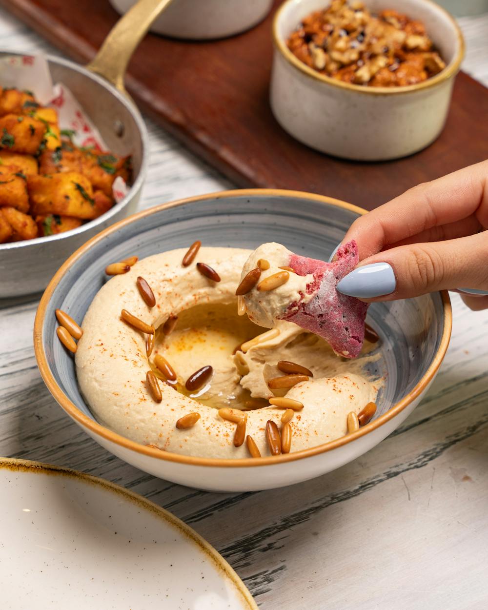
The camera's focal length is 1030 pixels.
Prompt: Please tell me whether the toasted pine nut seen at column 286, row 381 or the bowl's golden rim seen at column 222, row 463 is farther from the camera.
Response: The toasted pine nut

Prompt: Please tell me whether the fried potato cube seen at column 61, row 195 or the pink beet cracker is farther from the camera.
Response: The fried potato cube

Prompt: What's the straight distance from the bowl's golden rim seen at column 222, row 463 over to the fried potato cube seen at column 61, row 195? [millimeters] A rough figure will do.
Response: 182 mm

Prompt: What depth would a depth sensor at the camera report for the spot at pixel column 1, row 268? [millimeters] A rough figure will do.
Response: 468 mm

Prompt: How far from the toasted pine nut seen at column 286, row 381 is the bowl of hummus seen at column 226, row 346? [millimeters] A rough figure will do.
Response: 43 mm

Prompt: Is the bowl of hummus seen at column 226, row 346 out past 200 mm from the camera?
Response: Yes

